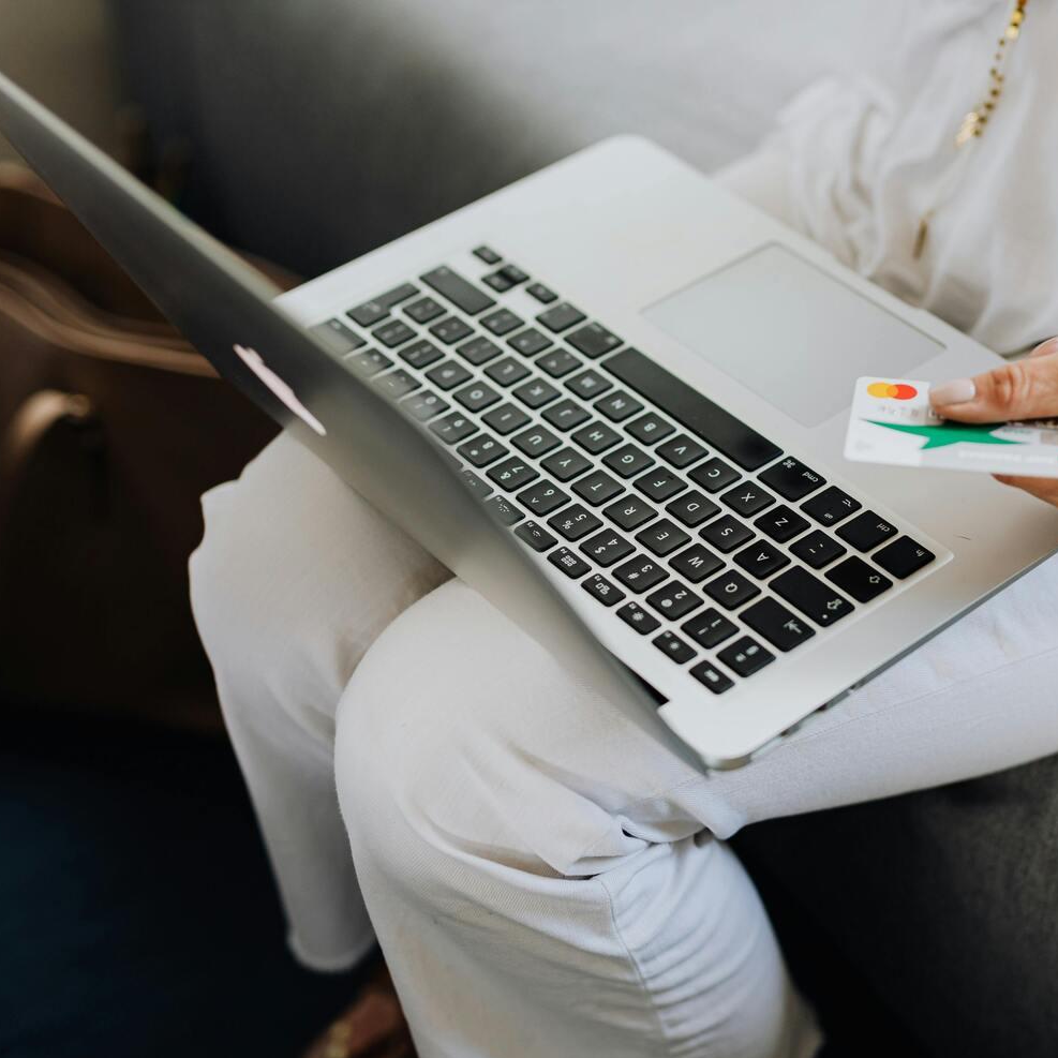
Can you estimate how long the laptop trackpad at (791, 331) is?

11.2 centimetres.

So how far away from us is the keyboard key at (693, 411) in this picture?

81.1 centimetres.

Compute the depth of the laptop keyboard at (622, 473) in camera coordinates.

79.2 centimetres.

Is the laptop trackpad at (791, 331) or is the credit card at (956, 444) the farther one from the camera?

The laptop trackpad.

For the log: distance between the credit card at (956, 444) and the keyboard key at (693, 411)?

12.3 centimetres.

